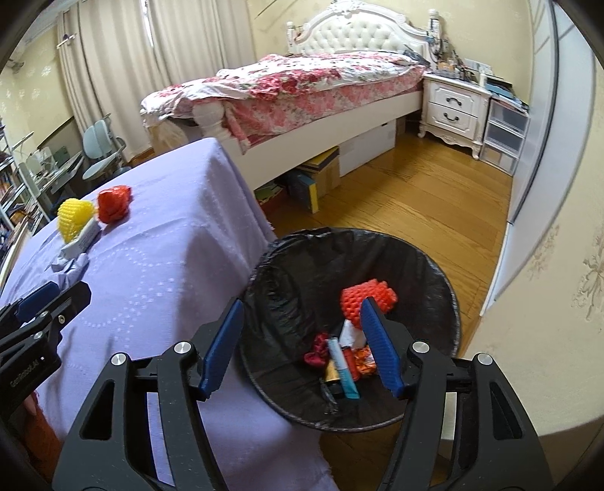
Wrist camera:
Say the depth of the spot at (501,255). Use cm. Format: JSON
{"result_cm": 74.6}
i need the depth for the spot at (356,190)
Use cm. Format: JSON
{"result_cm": 116.0}
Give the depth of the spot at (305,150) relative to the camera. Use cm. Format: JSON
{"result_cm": 91.7}
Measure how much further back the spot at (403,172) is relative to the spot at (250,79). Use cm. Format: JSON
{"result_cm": 60.8}
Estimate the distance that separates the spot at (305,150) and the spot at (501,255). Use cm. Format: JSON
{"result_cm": 98.7}
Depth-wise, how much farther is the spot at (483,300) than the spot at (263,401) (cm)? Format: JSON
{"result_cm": 45.8}
